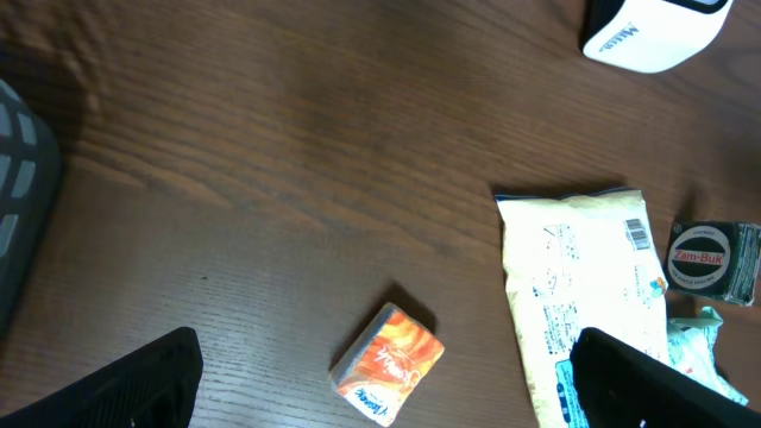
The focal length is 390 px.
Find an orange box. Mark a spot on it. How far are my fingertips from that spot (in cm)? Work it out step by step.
Where the fingertips would meet: pixel (379, 351), depth ≈ 9.5 cm
Orange box: pixel (395, 352), depth ≈ 27.6 cm
Ahead = object depth - fingertip depth = 27.6 - 9.5 = 18.1 cm
Right of the fingertips ≈ 0.9 cm
Down from the fingertips ≈ 6.5 cm
Straight-line distance = sqrt(ahead^2 + right^2 + down^2) = sqrt(18.1^2 + 0.9^2 + 6.5^2) = 19.3 cm
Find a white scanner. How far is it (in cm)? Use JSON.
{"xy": [646, 33], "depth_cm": 30.0}
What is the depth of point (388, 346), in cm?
27.5
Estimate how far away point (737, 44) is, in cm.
37.4
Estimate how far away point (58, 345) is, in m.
0.26
